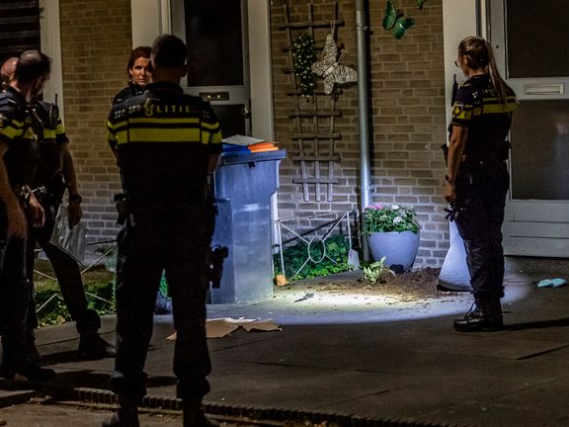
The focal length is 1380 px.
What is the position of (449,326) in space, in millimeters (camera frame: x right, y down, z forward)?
(1151, 787, 9587)

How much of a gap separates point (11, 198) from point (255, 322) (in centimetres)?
262

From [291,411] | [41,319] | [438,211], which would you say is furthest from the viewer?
[438,211]

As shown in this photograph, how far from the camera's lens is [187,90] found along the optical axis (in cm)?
1410

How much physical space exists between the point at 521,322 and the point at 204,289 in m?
3.48

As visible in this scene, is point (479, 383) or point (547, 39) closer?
point (479, 383)

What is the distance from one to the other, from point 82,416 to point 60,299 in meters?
3.64

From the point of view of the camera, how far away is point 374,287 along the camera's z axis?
11.8 metres

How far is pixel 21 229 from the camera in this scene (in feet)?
25.9

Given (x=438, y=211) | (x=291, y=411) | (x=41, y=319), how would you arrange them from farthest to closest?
(x=438, y=211) > (x=41, y=319) > (x=291, y=411)

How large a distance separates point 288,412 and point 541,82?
577 centimetres

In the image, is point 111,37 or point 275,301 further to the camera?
point 111,37

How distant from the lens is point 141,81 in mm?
9053

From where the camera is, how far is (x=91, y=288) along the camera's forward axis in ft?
38.9

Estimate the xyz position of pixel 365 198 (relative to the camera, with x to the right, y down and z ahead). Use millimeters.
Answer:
(748, -142, 12823)

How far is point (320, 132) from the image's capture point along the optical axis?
1312 centimetres

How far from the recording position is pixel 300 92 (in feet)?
43.0

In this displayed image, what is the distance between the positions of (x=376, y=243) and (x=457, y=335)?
332 centimetres

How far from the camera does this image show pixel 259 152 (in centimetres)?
1106

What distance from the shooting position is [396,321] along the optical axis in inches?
391

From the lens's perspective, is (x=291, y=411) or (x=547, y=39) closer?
(x=291, y=411)

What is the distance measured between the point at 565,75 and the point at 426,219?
6.11 feet

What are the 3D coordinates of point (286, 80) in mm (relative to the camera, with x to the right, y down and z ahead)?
(24, -1277, 13276)
